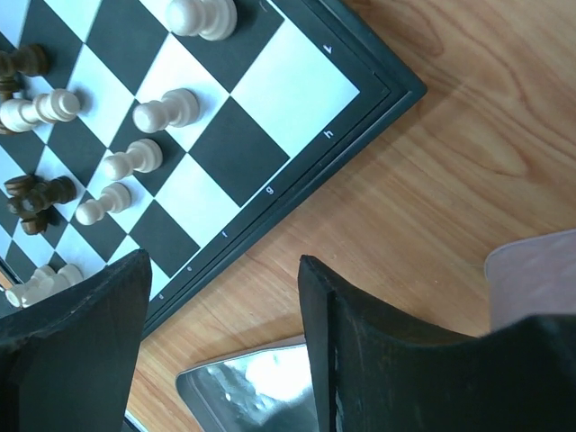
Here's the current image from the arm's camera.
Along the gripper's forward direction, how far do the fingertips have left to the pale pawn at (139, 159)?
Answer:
Estimated 5.4cm.
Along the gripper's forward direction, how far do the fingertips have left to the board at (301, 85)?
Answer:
Estimated 4.6cm.
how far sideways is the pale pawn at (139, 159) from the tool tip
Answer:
Probably 4.1cm to the left.
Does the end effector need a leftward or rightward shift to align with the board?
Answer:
That's right.
